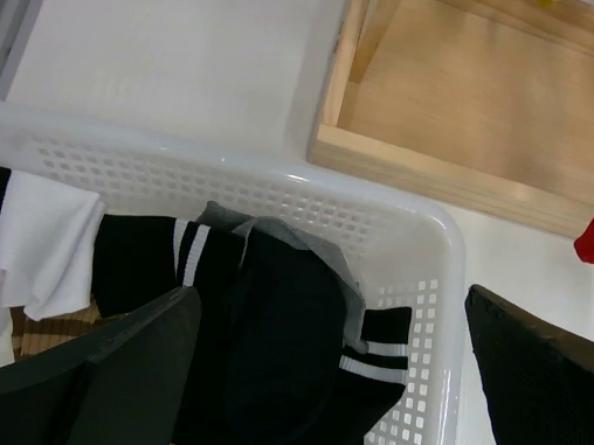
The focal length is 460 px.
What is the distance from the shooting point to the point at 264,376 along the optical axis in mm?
326

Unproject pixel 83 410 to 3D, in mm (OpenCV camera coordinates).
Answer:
(-40, 35, 86)

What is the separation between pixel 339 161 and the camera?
40.1cm

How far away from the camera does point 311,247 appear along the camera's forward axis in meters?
0.34

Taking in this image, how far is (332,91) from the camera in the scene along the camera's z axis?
38.7 cm

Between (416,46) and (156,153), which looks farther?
(416,46)

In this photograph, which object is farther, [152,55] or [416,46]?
[416,46]

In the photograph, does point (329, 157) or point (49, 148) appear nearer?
point (49, 148)

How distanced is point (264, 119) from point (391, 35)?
162mm

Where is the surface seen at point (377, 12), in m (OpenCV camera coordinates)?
(0.062, -0.163, 0.355)

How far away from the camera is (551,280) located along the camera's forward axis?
0.42 metres

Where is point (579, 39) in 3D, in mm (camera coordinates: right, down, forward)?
(308, -200, 482)

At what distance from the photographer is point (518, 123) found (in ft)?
1.51

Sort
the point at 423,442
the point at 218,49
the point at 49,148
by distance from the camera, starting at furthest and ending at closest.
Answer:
the point at 218,49
the point at 49,148
the point at 423,442

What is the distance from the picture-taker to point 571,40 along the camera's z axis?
0.49 m

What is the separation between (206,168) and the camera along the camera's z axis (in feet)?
1.00

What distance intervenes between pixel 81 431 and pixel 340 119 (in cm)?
38.2

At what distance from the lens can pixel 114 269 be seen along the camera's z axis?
33.1 cm

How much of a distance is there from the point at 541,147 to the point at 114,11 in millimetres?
437

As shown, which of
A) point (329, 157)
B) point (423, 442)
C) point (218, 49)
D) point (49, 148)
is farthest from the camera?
point (218, 49)

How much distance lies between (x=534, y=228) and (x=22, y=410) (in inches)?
18.05

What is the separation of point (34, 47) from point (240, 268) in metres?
0.28

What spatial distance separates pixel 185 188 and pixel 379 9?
0.658 ft
